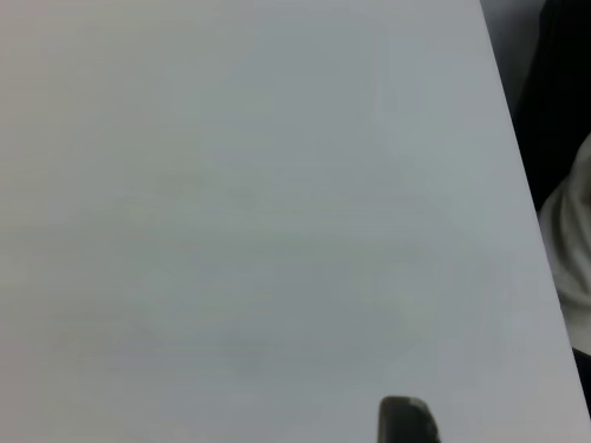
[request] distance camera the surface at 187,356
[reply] It's roughly 48.9 cm from the lens.
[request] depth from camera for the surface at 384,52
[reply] I'd say 67.3 cm.
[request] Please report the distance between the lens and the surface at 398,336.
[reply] 51.7 cm, roughly.
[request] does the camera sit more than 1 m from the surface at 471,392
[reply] No
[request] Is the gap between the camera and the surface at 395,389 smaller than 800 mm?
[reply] Yes
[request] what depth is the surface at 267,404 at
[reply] That's 47.7 cm.
